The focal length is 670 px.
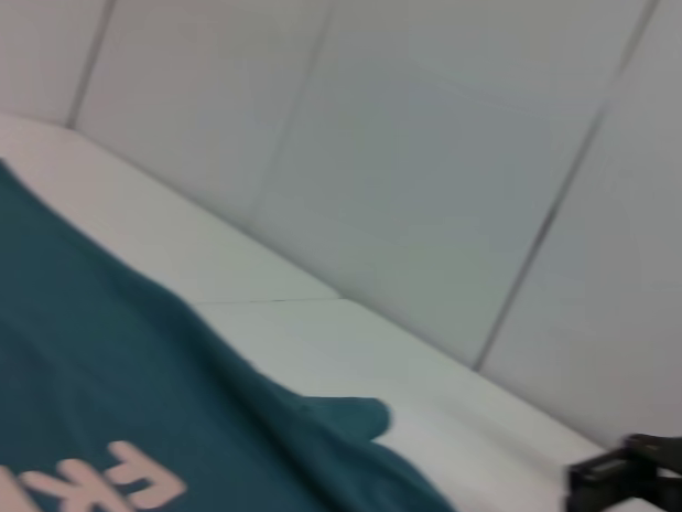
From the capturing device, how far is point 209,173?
40.05 inches

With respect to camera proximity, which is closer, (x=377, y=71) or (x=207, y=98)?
(x=377, y=71)

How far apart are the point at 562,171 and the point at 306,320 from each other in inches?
13.57

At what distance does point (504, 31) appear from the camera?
821 mm

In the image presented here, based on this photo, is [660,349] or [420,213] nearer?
[660,349]

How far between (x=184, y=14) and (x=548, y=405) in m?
0.767

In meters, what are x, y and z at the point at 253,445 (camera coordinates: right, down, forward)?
(-0.053, 0.116, 0.412)

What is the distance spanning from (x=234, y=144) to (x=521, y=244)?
44.7 cm

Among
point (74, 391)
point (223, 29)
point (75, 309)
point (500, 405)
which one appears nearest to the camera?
point (74, 391)

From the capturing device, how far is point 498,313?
2.686ft

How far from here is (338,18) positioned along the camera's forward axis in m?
0.921

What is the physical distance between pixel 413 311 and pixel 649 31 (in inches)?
16.47

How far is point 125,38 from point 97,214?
0.463m

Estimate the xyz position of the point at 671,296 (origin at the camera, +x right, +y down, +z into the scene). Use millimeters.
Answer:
(356, 43, 736)

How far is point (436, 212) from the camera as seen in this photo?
2.802ft

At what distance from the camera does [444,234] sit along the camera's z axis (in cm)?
84.9

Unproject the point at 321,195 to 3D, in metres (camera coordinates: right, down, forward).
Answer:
(-0.028, -0.084, 0.931)

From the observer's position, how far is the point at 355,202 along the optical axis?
90.6 centimetres

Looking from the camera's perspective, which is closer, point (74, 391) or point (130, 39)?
point (74, 391)

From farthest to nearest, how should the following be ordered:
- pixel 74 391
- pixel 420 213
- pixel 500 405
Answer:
1. pixel 420 213
2. pixel 500 405
3. pixel 74 391

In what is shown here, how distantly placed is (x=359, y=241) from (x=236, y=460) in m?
0.540

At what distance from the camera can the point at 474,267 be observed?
0.832 m

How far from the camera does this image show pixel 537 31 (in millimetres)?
804
